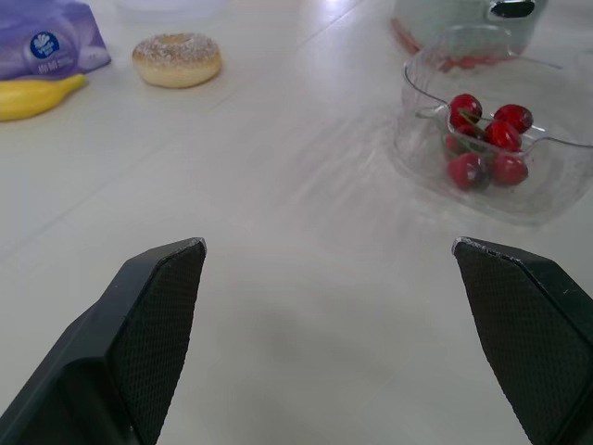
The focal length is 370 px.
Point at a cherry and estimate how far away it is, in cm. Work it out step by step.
Position in the image: (515, 115)
Edge pixels: (500, 108), (531, 125)
Apparent span = √((531 - 500)² + (125 - 108)²) = 35 px
Real span ≈ 3.0 cm
Depth = focal length × real span / apparent span = 370 × 3.0 / 35 = 31.7 cm
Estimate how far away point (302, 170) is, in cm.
29.6
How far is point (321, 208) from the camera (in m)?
0.268
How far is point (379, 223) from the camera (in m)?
0.259
